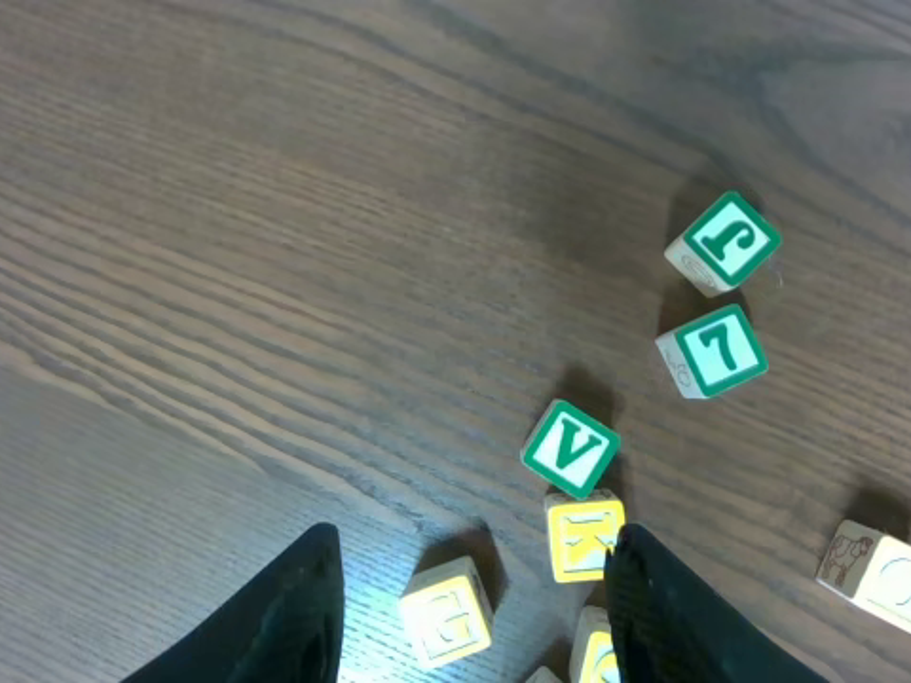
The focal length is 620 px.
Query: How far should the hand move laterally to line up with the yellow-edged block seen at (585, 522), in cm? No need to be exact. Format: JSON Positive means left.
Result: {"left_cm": -5}
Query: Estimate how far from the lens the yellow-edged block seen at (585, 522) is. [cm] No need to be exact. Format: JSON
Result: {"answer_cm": 24}
